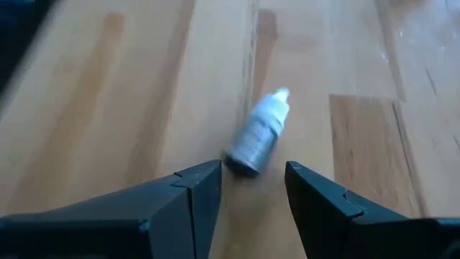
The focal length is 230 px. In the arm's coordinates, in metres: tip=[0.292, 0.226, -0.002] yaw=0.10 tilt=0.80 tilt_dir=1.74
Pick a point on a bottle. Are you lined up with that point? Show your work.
Bottle: pixel (259, 134)
Spot straight below the gripper: (256, 169)
Gap right in the picture ≈ 0.001 m
Gap up in the picture ≈ 0.015 m
Picture right, in the arm's axes = (cos(yaw), sin(yaw)) = (cos(0.10), sin(0.10)) = (0.995, 0.100)
Picture up, in the arm's axes = (-sin(yaw), cos(yaw)) = (-0.100, 0.995)
Move = gap right * picture right + gap up * picture up = 0.001 * (0.995, 0.100) + 0.015 * (-0.100, 0.995) = (-0.001, 0.015) m
Goal = tip + move = (0.292, 0.226) + (-0.001, 0.015) = (0.291, 0.241) m
Distance to move = sqrt((-0.001)^2 + 0.015^2) = 0.015 m
Lined up (within 0.02 m)? 0.015 < 0.02, so yes
